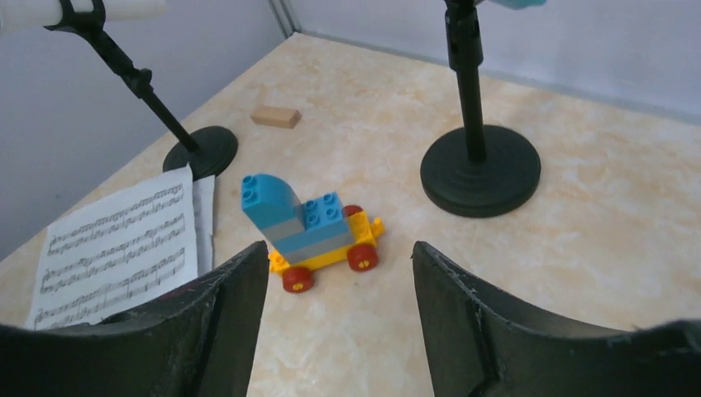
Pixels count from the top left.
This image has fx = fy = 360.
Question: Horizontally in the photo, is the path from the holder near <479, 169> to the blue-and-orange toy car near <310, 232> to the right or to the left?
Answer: Left.

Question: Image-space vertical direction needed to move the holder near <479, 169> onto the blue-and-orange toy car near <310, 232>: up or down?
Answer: Down.

